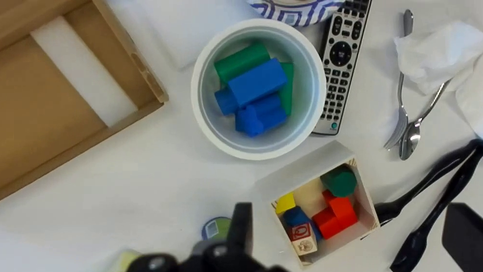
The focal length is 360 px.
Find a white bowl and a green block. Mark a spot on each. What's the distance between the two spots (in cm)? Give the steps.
White bowl: pixel (289, 46), depth ≈ 41.3 cm
Green block: pixel (250, 57), depth ≈ 40.6 cm
Gap across the image ≈ 4.7 cm
Depth gap = 41.3 - 40.6 = 0.7 cm
Straight-line distance = √(gap across the image² + depth gap²) = √(4.7² + 0.7²) = 4.8 cm
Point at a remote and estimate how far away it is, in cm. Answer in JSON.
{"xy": [345, 27], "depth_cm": 44.5}
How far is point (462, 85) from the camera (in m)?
0.551
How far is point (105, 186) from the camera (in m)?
0.456
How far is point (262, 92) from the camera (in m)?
0.403
